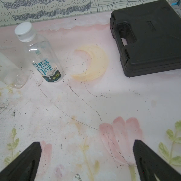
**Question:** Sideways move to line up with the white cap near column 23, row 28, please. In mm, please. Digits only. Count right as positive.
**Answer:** -134

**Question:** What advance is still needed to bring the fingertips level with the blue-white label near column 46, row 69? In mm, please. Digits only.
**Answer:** 204

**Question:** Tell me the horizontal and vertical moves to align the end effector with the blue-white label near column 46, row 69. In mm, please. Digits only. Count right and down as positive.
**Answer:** -108, -9

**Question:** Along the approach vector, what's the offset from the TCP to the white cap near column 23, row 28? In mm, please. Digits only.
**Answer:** 180

